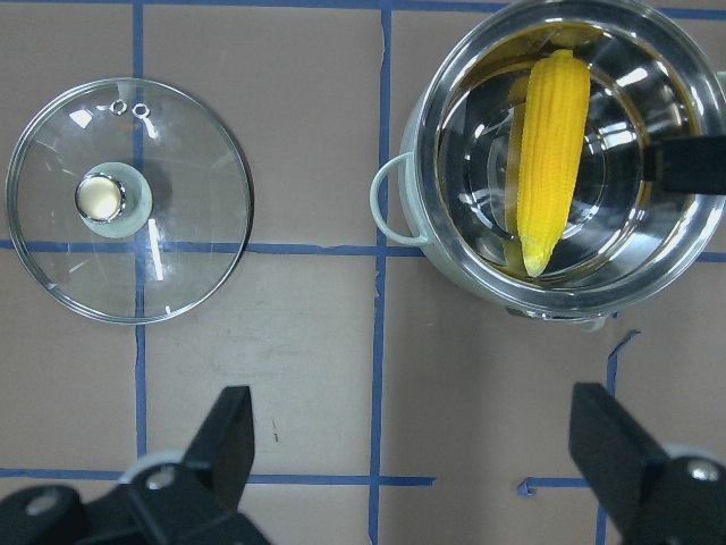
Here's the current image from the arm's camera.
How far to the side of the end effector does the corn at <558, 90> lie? 0.132 m right.
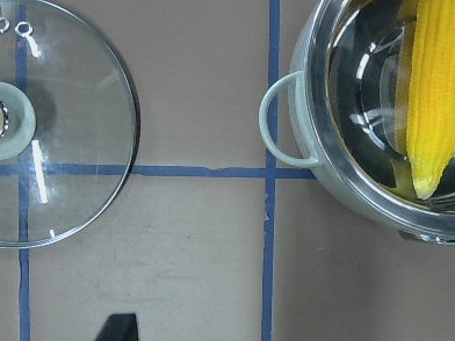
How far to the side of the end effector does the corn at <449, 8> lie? 0.129 m right.
